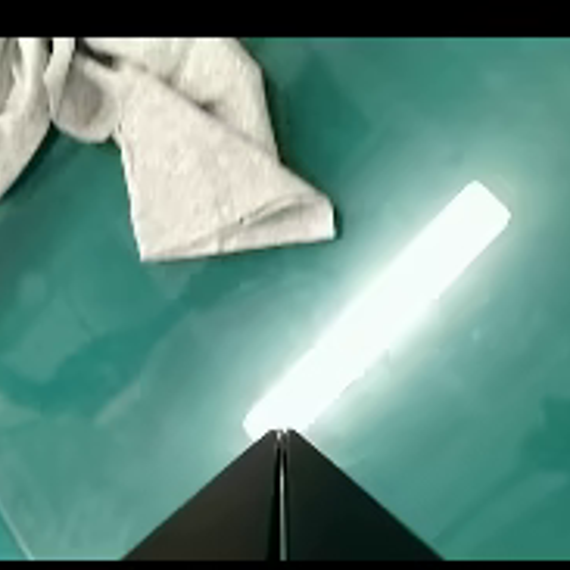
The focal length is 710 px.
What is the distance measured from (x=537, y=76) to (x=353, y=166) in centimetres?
11.1

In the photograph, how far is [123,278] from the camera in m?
0.514

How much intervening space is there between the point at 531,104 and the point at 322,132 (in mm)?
123

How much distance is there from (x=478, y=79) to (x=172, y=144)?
0.193m

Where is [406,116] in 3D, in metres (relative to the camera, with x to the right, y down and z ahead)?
(0.072, -0.100, 0.441)

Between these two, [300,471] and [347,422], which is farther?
[347,422]

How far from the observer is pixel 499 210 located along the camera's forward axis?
0.413 meters

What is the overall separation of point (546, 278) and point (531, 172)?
59mm

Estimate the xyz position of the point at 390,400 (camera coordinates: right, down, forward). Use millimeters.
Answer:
(63, 69, 425)

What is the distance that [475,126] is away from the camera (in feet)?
1.391

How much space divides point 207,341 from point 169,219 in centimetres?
8.6

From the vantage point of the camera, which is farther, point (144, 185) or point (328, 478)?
point (144, 185)

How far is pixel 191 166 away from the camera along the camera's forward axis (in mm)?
473

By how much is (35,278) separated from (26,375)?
76 millimetres

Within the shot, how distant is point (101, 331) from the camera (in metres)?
0.517

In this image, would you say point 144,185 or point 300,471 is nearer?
point 300,471

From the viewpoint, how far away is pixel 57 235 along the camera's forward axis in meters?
0.543

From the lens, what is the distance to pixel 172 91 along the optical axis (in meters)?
0.479

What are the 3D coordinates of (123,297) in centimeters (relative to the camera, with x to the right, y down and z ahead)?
(-11.7, 0.9, 51.2)

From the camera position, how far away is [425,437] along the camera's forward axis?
0.415 m

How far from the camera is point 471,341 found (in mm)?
411
